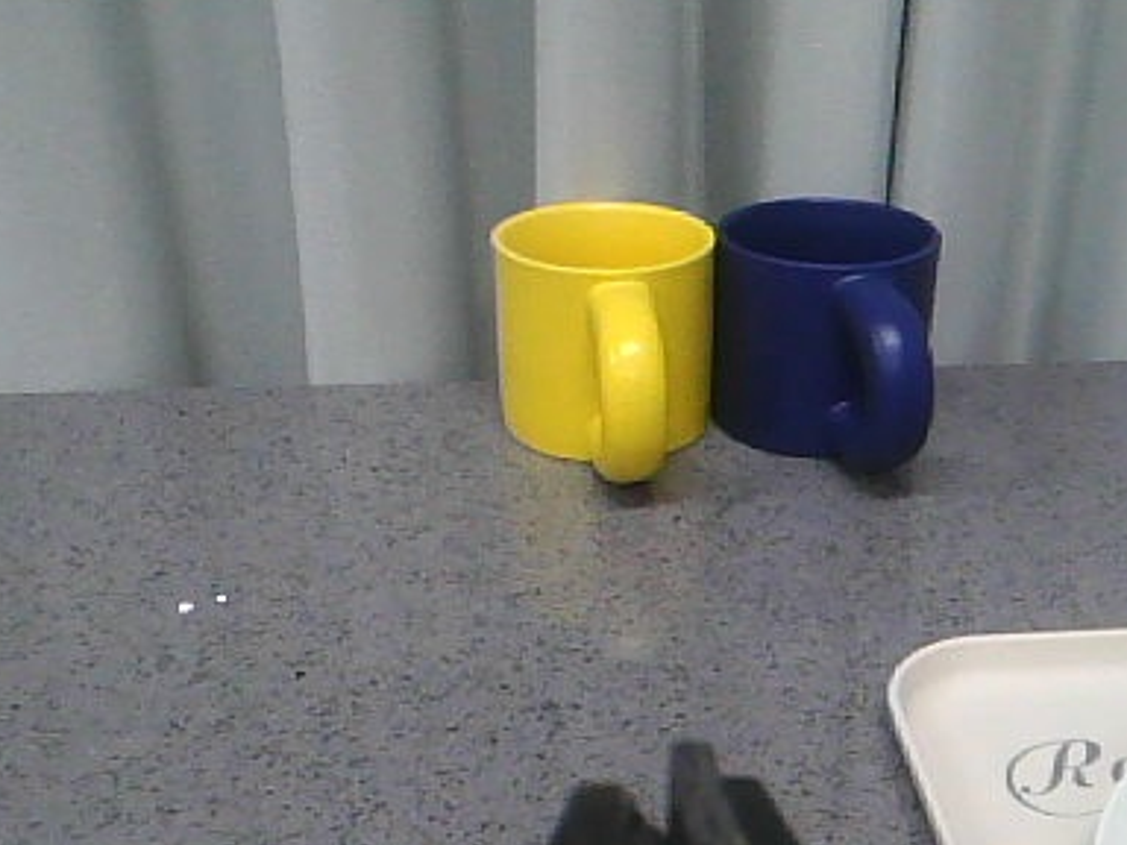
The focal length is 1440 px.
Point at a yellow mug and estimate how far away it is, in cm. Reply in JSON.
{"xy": [603, 283], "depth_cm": 53.1}
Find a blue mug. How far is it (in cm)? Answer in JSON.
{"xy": [823, 277], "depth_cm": 53.5}
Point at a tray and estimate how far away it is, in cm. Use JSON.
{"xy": [1019, 729], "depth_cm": 42.0}
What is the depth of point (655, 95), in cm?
59.5
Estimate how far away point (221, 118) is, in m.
0.611
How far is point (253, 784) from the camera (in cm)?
40.1
